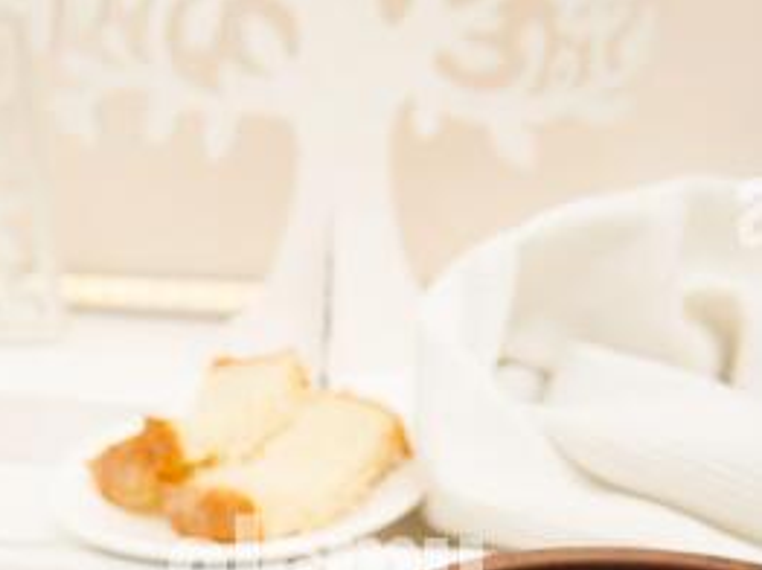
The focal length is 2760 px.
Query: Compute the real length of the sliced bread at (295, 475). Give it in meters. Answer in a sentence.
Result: The longest measurement of the sliced bread at (295, 475) is around 0.104 meters.
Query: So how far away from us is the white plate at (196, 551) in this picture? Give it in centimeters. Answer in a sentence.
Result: The distance from the camera to the white plate at (196, 551) is 113.0 centimeters.
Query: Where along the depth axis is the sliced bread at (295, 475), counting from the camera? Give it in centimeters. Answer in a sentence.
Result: In camera coordinates, the sliced bread at (295, 475) has a depth of 116.8 centimeters.
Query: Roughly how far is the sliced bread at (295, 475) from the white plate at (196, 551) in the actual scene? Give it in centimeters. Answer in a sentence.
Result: From the sliced bread at (295, 475) to the white plate at (196, 551) it is 6.5 centimeters.
